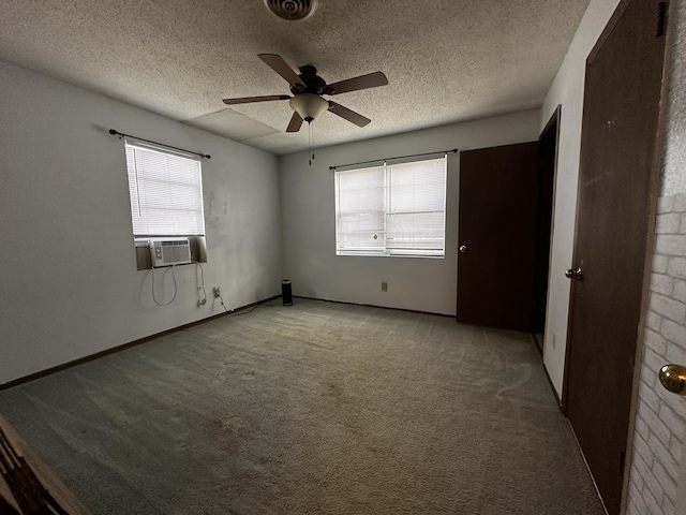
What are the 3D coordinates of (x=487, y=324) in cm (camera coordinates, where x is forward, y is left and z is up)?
(318, -173, -80)

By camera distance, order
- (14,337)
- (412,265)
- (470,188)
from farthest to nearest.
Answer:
(412,265) → (470,188) → (14,337)

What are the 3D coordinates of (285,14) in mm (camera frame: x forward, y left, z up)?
(1540, 334, 1415)

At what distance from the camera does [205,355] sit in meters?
2.60

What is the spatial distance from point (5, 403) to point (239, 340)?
1.64 meters

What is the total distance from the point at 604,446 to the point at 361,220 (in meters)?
3.35

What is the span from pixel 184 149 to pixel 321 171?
6.25ft

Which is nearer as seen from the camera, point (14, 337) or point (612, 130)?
point (612, 130)

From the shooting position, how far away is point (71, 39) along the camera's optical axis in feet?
5.82

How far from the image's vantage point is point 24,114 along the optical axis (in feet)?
6.93

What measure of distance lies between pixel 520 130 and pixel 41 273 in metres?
4.88

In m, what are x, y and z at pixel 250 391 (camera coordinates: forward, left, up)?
(2.02, 0.71, -1.02)

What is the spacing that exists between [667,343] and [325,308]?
3581mm

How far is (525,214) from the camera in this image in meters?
2.88

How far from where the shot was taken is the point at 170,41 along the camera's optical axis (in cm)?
181

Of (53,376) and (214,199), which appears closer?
(53,376)

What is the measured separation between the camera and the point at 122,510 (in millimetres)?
1151

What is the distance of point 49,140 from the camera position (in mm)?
2240

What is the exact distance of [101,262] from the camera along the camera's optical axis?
2.56 metres

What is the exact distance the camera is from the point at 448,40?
183 centimetres

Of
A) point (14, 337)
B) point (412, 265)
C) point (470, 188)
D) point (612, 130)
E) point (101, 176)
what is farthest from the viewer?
point (412, 265)

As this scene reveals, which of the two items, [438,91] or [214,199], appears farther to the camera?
[214,199]

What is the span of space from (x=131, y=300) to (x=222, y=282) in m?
1.12
